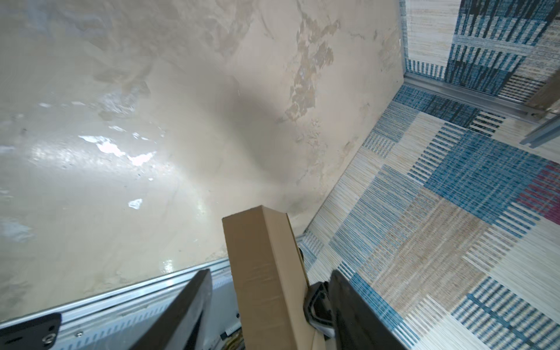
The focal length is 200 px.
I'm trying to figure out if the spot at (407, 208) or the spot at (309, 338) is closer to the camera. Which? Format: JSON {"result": "spot at (309, 338)"}
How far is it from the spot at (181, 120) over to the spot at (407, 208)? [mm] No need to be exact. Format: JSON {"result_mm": 803}
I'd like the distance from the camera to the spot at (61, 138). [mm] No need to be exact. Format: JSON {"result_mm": 196}
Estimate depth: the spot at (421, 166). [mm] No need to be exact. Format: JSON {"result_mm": 712}
